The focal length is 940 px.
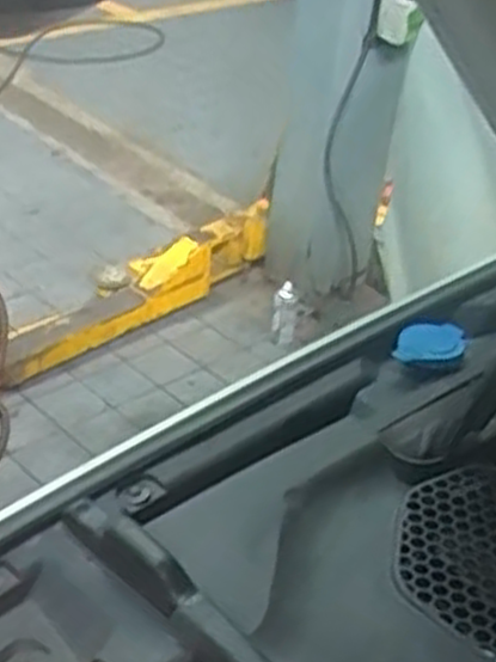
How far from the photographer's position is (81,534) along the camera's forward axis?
0.584 metres

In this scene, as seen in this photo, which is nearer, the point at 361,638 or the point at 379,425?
the point at 361,638

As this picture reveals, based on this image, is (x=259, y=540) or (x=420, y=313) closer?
(x=259, y=540)

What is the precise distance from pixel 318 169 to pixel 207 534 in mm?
2410

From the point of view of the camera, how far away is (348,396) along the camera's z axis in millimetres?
717

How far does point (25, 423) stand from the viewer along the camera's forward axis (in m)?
2.339

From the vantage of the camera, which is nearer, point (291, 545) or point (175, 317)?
point (291, 545)

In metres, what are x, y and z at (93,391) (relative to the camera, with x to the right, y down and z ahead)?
(-0.411, 0.161, 2.496)

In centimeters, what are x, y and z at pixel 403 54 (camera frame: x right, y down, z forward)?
(40.9, -72.8, 262.1)

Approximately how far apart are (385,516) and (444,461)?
0.070 meters

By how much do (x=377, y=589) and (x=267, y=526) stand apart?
0.077 metres

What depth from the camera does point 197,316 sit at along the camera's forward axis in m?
2.954

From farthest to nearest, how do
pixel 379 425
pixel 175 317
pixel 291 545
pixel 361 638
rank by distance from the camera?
pixel 175 317 → pixel 379 425 → pixel 291 545 → pixel 361 638

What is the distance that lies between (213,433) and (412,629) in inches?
8.00

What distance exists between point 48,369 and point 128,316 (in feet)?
0.931

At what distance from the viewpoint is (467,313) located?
0.826 meters

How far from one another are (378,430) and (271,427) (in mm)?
76

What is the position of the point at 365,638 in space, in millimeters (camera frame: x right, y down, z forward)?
(67, 175, 527)

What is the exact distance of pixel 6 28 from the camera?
4.411 ft

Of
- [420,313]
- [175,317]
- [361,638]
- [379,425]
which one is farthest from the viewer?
[175,317]

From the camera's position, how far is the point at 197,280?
2834 mm

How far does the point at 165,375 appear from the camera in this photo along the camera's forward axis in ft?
8.552

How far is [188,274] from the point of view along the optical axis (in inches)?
112.64
